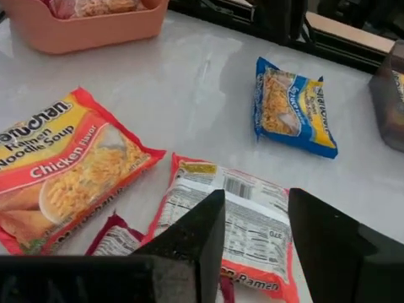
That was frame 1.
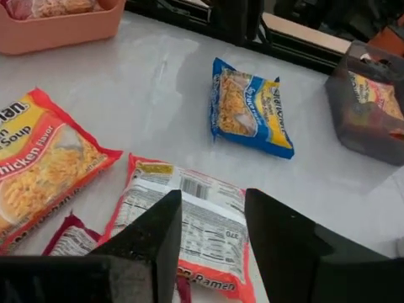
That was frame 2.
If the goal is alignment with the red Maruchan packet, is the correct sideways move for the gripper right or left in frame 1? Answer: left
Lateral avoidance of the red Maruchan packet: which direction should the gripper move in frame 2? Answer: right
